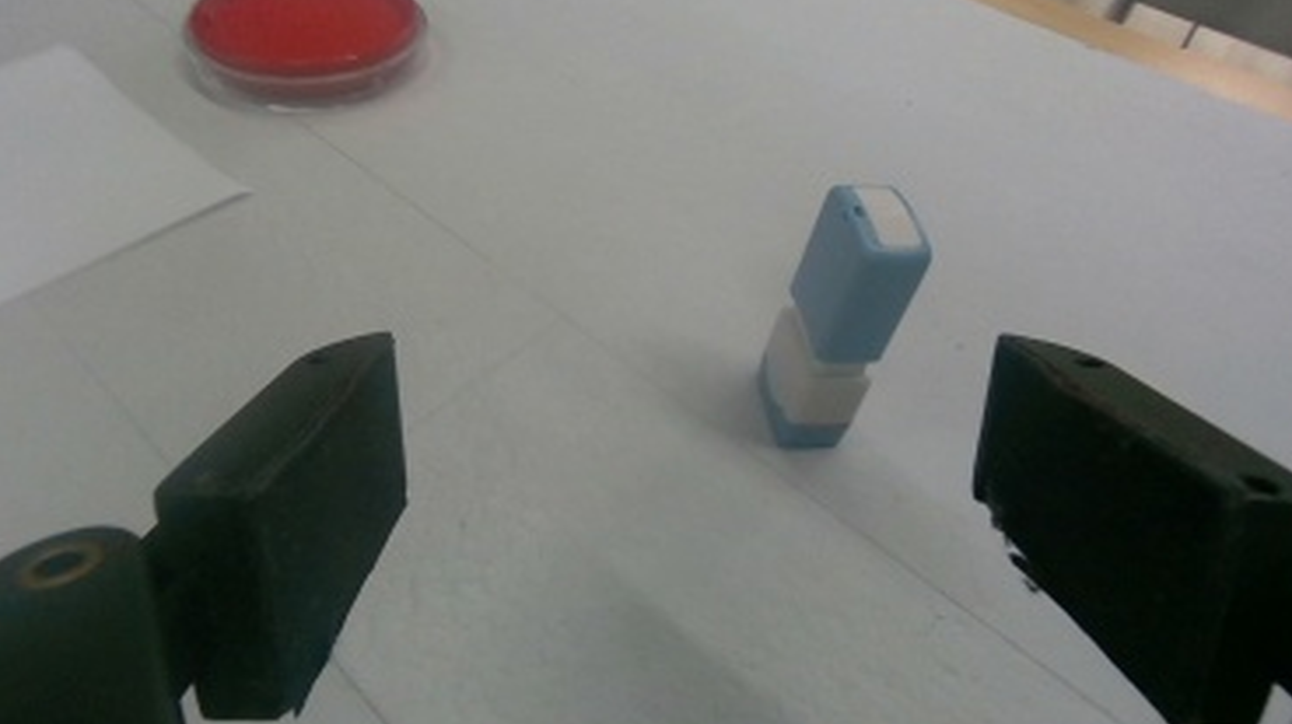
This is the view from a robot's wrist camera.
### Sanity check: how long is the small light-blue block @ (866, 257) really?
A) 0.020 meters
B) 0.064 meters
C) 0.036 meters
C)

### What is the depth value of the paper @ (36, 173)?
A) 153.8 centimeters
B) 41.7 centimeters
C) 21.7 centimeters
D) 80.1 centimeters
C)

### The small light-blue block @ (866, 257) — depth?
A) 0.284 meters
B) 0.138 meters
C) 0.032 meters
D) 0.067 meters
B)

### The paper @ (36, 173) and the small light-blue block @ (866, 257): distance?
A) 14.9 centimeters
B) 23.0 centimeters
B)

